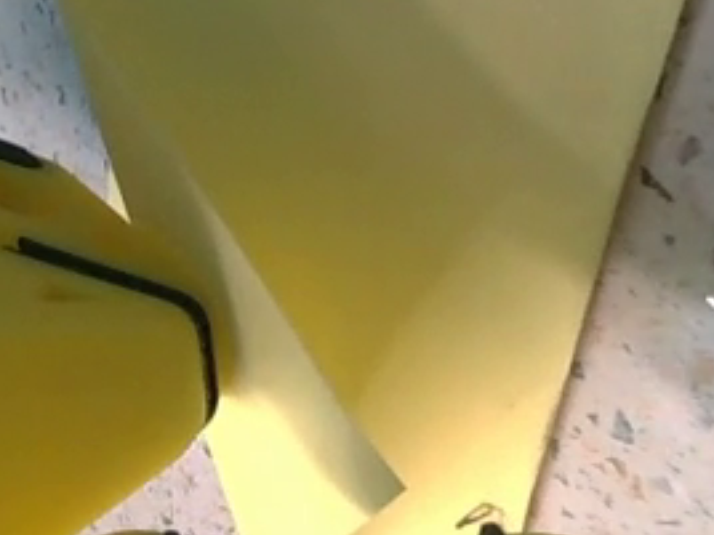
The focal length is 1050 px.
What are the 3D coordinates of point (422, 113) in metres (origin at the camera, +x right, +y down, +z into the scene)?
(0.008, -0.018, 0.121)

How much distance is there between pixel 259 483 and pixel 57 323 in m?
0.05

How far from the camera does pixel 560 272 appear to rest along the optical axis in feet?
0.38

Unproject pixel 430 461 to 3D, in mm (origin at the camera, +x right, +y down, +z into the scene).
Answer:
(9, 24, 134)

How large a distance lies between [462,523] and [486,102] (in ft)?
0.18

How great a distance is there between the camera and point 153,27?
145 mm

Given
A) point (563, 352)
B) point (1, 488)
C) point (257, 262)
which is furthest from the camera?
point (257, 262)

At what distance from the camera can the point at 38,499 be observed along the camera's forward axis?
0.320 ft

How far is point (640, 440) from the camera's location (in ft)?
0.38

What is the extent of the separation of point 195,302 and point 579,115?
44 millimetres

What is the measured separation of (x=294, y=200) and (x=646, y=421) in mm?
52

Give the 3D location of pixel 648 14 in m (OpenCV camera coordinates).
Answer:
(0.027, -0.024, 0.097)

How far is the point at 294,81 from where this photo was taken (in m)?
0.13

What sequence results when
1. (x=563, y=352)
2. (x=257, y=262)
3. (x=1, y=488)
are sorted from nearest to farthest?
(x=1, y=488), (x=563, y=352), (x=257, y=262)

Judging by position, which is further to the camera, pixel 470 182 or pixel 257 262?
pixel 257 262

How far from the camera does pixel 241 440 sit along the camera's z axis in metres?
0.13

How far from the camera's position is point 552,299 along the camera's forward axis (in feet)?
0.38

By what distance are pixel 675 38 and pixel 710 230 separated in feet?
0.06

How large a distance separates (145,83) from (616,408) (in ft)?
0.25

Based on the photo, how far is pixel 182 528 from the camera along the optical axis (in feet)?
0.67

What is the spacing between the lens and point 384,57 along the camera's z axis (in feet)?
0.40

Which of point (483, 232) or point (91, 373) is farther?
point (483, 232)
